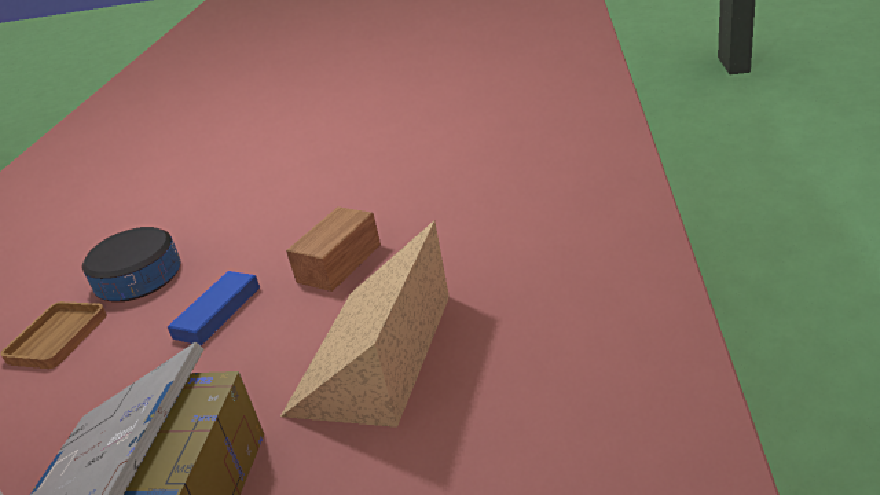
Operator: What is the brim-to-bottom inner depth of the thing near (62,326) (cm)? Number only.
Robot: 0.8
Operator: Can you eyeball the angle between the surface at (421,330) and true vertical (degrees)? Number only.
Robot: 0
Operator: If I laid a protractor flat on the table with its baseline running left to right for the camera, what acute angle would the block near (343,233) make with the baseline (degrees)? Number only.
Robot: 60
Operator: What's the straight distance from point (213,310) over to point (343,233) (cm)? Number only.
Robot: 12.9
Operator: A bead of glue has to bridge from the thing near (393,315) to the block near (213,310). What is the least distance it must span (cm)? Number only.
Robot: 9.1
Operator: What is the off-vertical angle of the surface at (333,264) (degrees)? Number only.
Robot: 0
